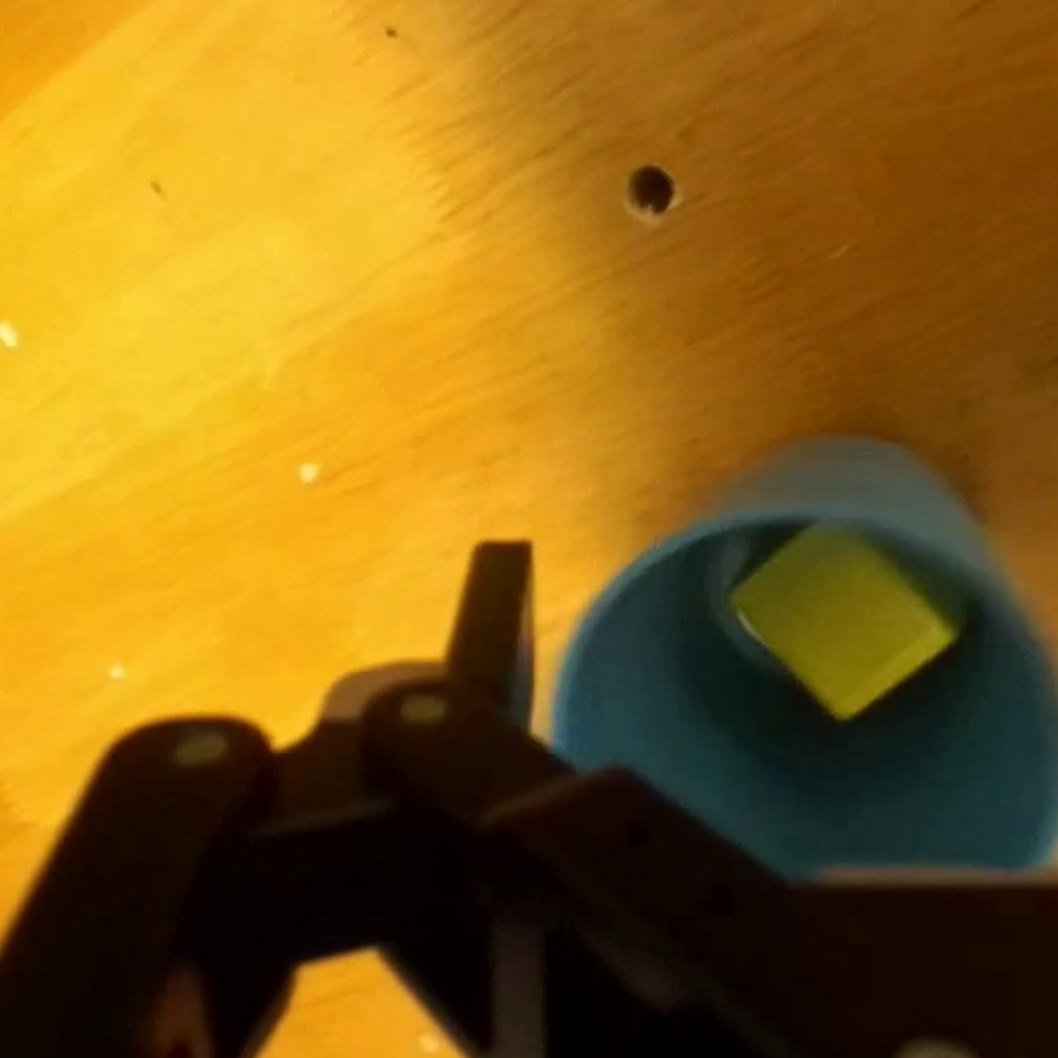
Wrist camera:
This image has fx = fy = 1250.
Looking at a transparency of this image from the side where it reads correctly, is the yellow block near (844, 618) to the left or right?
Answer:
right
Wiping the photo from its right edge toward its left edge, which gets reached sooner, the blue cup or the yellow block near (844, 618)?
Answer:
the yellow block
